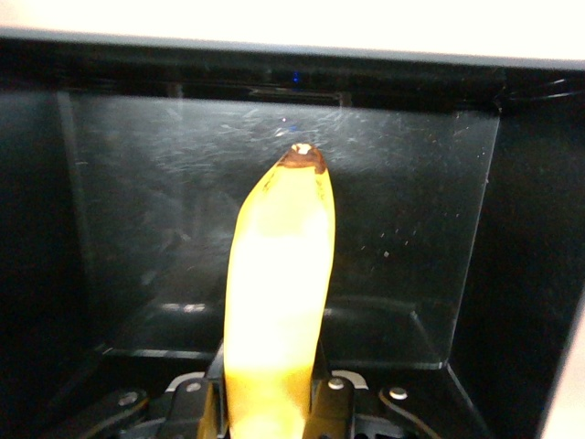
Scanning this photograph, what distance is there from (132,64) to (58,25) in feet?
0.197

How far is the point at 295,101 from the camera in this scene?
0.220 m

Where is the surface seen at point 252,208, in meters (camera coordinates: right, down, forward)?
(-0.016, -0.005, 0.131)

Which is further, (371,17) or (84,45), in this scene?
(371,17)

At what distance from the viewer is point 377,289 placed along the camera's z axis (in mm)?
253

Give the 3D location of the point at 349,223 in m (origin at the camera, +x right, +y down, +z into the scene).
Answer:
(0.037, 0.000, 0.240)

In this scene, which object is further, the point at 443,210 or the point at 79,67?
the point at 443,210

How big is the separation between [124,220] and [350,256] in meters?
0.156

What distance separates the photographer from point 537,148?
193 mm

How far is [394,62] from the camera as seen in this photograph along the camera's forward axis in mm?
144

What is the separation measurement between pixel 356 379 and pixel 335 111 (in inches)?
6.05

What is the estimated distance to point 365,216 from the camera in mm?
239

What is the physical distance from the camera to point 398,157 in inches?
8.99

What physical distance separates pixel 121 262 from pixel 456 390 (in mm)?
250

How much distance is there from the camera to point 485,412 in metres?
0.221

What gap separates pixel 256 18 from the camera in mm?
194

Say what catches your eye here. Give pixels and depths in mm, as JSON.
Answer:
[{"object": "banana", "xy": [280, 294], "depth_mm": 128}]

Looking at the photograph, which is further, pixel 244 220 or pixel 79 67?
pixel 79 67
